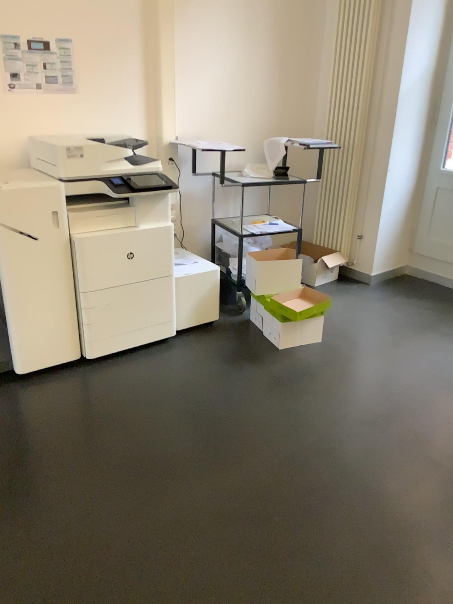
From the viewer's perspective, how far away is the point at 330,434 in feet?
7.59

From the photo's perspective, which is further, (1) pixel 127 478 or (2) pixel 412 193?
(2) pixel 412 193

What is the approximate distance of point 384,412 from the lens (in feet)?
8.11

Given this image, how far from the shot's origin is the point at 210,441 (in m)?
2.25

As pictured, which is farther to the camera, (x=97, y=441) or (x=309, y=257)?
(x=309, y=257)

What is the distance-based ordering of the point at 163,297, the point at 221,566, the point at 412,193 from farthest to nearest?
the point at 412,193 > the point at 163,297 > the point at 221,566

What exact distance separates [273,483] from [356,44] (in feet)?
10.4

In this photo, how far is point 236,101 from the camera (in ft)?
12.3

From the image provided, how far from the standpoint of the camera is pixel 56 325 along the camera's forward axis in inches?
105

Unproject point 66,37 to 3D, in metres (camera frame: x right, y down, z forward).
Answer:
(-0.93, -1.50, 2.92)

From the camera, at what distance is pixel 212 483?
200cm

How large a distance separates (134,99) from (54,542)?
266cm

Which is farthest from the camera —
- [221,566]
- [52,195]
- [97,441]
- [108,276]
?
[108,276]

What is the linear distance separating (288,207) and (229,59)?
143cm

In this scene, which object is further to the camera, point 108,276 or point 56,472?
point 108,276

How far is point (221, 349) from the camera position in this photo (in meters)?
3.08

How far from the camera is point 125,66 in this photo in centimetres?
318

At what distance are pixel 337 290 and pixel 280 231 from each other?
822 mm

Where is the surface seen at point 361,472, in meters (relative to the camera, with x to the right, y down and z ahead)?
(0.56, 0.73, 2.08)

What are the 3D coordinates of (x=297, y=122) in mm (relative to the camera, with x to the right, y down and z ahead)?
(605, -1455, 4211)

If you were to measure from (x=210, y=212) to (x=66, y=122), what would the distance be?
125cm

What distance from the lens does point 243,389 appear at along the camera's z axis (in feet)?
8.73

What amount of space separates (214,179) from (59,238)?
159 cm
